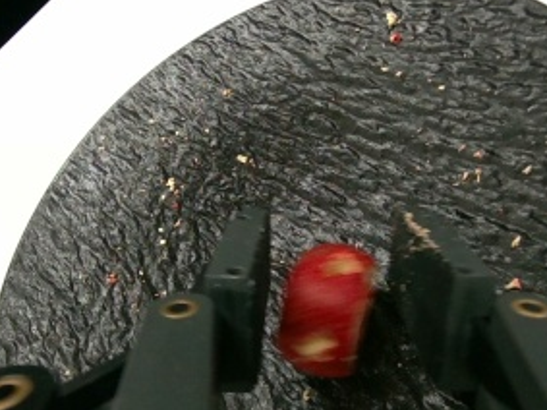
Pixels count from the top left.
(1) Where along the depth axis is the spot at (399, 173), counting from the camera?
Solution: 12.4 cm.
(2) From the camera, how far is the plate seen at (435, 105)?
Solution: 12.7 cm.
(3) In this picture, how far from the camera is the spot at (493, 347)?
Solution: 5.9 cm.
